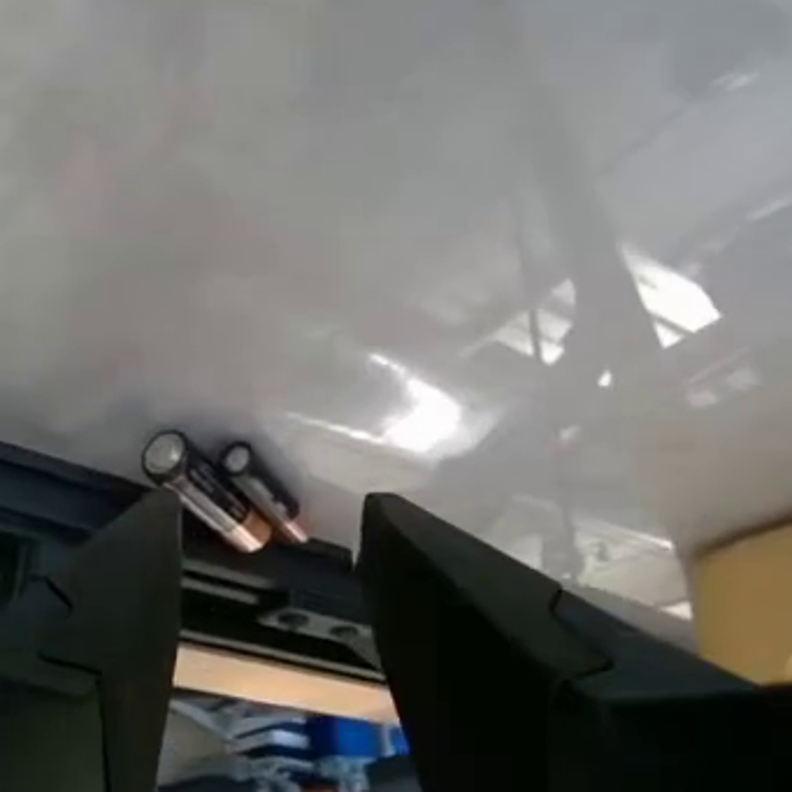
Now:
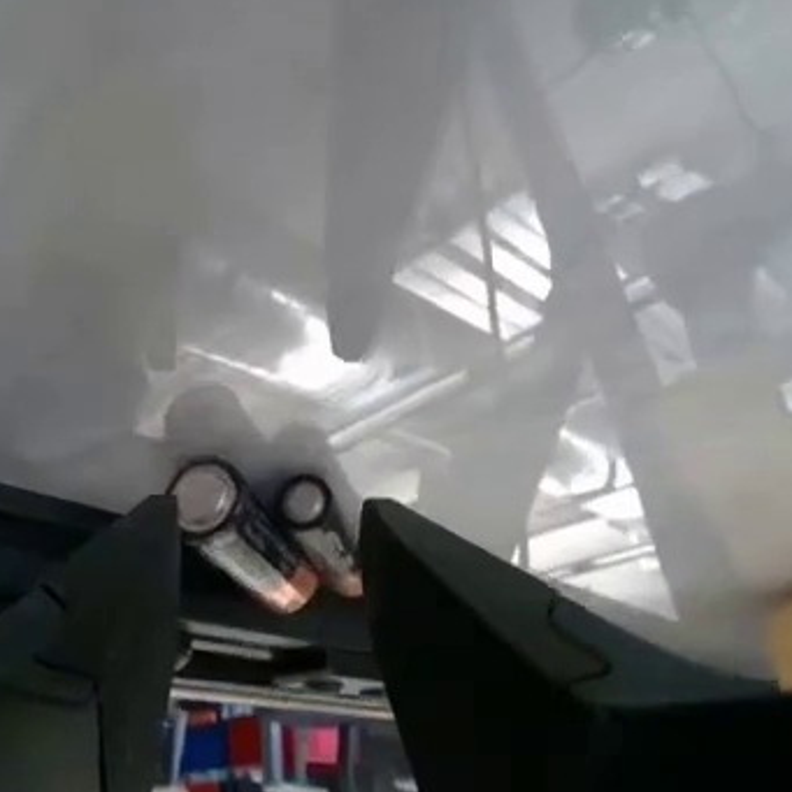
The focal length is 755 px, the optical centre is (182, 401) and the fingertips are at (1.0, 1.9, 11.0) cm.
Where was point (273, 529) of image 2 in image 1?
[218, 478]
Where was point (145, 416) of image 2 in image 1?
[139, 407]
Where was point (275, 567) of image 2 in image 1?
[226, 511]
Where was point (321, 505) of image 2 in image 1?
[247, 459]
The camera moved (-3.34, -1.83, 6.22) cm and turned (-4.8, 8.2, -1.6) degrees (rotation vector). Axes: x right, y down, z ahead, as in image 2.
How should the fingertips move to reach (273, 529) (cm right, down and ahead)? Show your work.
In image 1: (218, 478)
Lens distortion: small
With the camera's turn undone = (218, 478) rotated by (4.8, -8.2, 1.6) degrees = (108, 414)
Parallax in x = 108 - 273 = -165 px
Pixels from centre = 108 - 182 = -74 px
Depth = (focal length * move right - pixels from centre * move ahead) / parallax = (755 * (-3.34) - (-74) * 6.22) / (-165) = (-2521.7 - (-460.28)) / (-165) = -2061.42 / (-165) = 12.5 cm
Right of the camera = (x - centre x) * depth / focal length = (273 - 182) * 12.5 / 755 = 1.5 cm
Down from the camera = (y - centre y) * depth / focal length = (529 - 401) * 12.5 / 755 = 2.1 cm
From the fingertips = (right, down, depth) - fingertips = (1.5, 2.1, 12.5) - (1.0, 1.9, 11.0) = (0.5, 0.2, 1.5) cm
Between the fingers? maybe
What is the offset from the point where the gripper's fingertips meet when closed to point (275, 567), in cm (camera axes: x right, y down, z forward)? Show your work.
In image 1: (226, 511)
Lens distortion: small
With the camera's turn undone = (226, 511) rotated by (4.8, -8.2, 1.6) degrees = (116, 447)
Parallax in x = 116 - 275 = -159 px
Pixels from centre = 116 - 182 = -66 px
Depth = (focal length * move right - pixels from centre * move ahead) / parallax = (755 * (-3.34) - (-66) * 6.22) / (-159) = (-2521.7 - (-410.52)) / (-159) = -2111.18 / (-159) = 13.3 cm
Right of the camera = (x - centre x) * depth / focal length = (275 - 182) * 13.3 / 755 = 1.6 cm
Down from the camera = (y - centre y) * depth / focal length = (567 - 401) * 13.3 / 755 = 2.9 cm
From the fingertips = (right, down, depth) - fingertips = (1.6, 2.9, 13.3) - (1.0, 1.9, 11.0) = (0.6, 1.0, 2.3) cm
Between the fingers? no
